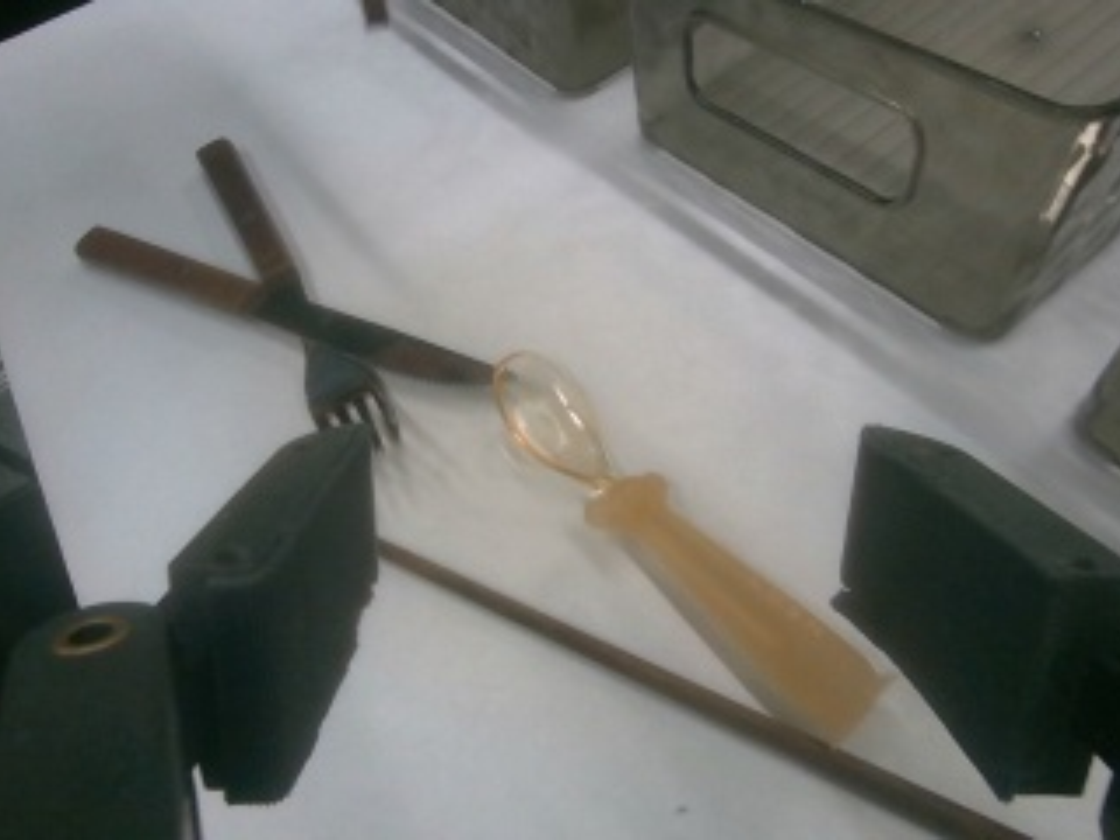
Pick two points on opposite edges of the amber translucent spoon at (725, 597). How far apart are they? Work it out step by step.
Real size ≈ 13.6 cm
Edge pixels: (493, 376), (856, 721)
Apparent size = √((856 - 493)² + (721 - 376)²) = 501 px
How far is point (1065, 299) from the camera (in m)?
0.22
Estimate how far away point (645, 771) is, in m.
0.17
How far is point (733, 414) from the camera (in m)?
0.22
